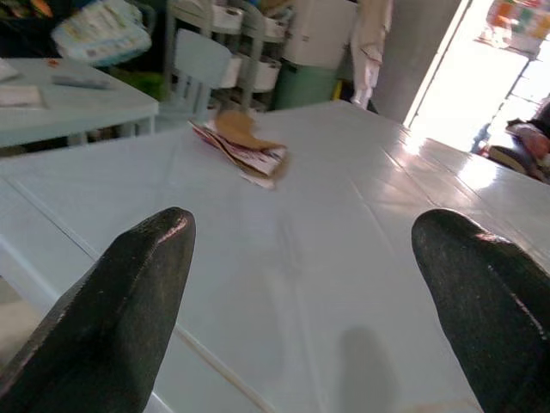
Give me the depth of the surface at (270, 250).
244mm

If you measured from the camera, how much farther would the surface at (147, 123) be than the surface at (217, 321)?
999mm

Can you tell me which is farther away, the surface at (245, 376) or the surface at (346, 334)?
The surface at (346, 334)

